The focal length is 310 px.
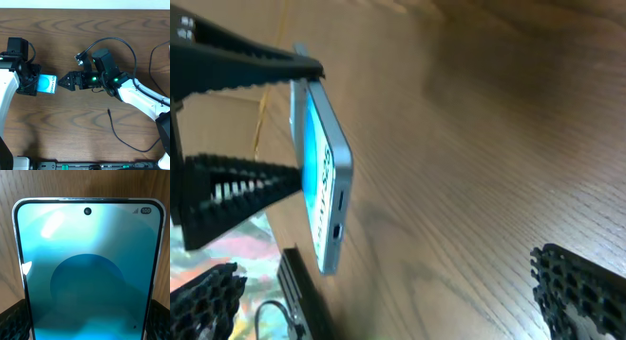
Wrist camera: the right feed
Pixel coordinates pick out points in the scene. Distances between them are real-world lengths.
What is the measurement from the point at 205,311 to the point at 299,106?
125mm

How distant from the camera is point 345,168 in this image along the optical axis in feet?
0.351

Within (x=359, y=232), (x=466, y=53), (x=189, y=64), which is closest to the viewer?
(x=189, y=64)

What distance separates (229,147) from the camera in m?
0.713

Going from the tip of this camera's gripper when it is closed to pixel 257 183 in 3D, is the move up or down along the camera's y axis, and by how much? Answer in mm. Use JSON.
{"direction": "up", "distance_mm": 25}

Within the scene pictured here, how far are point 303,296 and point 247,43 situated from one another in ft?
1.224

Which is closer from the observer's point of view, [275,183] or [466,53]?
[275,183]

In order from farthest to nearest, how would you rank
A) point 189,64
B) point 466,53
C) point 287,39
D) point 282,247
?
point 287,39 > point 282,247 > point 466,53 > point 189,64

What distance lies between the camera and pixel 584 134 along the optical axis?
178 mm

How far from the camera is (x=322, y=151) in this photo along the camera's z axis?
0.400ft

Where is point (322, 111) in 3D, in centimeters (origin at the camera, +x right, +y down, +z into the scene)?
(-3.2, -2.5, 12.8)

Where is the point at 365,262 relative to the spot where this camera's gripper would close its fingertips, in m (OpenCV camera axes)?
(-0.028, 0.068, 0.243)

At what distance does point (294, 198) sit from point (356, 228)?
0.211 meters

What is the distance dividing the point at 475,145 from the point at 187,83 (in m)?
0.185

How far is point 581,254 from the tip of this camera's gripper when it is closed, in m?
0.134

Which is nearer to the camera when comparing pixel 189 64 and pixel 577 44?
pixel 189 64

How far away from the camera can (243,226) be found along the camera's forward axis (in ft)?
2.829

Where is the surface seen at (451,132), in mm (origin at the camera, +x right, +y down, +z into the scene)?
(43, -30, 253)

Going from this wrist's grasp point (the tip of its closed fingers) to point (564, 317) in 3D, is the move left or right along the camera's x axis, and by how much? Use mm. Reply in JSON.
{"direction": "right", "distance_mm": 46}

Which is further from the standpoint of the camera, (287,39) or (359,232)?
(287,39)

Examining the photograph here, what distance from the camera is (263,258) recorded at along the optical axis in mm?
958

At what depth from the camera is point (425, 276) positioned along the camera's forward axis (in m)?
0.266

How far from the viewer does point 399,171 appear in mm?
302

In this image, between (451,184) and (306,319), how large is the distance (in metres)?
0.282

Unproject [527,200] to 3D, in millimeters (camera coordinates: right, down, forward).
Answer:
(81, 19, 201)

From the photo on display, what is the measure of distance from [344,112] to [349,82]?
3.9 centimetres

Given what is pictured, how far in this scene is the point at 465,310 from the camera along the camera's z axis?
0.759ft
